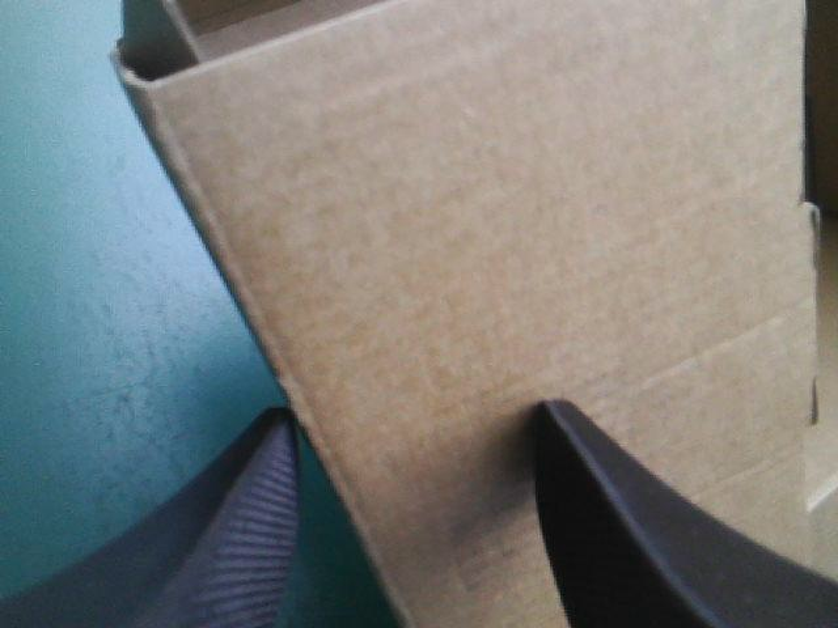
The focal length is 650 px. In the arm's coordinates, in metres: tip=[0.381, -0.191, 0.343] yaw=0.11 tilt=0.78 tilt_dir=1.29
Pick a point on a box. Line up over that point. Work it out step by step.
Box: at (473, 209)
Spot straight below the gripper: (422, 451)
Offset right in the image ~ -0.003 m
Offset up in the image ~ 0.033 m
Image right, in the arm's axes = (cos(yaw), sin(yaw)) = (cos(0.11), sin(0.11)) = (0.994, 0.110)
Image up, in the arm's axes = (-sin(yaw), cos(yaw)) = (-0.110, 0.994)
Move = offset right * image right + offset up * image up = -0.003 * (0.994, 0.110) + 0.033 * (-0.110, 0.994) = (-0.007, 0.032) m
Target = tip + move = (0.381, -0.191) + (-0.007, 0.032) = (0.374, -0.159) m
Length of the move = sqrt((-0.007)**2 + 0.032**2) = 0.033 m
Lined up already (within 0.02 m)? 0.033 >= 0.02, so no
